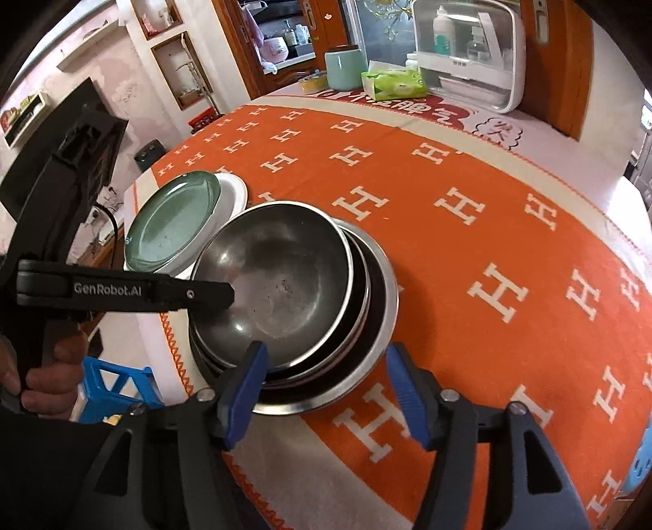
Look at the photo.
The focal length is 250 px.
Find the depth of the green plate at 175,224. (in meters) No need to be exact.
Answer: 0.29 m
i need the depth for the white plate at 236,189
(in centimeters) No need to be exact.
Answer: 31 cm
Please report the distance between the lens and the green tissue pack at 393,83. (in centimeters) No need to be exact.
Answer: 40 cm
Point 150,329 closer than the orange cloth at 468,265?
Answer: no
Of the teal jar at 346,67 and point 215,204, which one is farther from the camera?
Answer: the teal jar at 346,67
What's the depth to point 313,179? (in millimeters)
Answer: 310 mm
